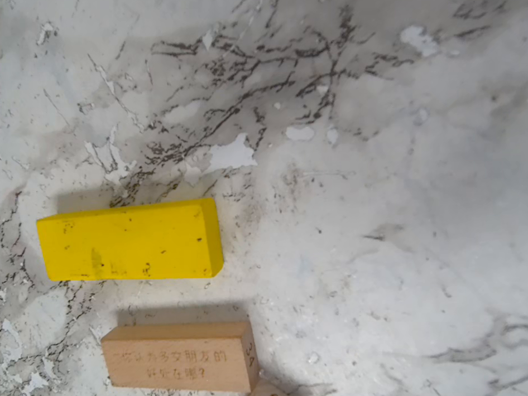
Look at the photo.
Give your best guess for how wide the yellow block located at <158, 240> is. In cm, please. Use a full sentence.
A gripper closing on the yellow block located at <158, 240> needs an opening of about 3.1cm.
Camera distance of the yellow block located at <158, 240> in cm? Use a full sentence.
The distance between the camera and the yellow block located at <158, 240> comes out to 16.1cm.
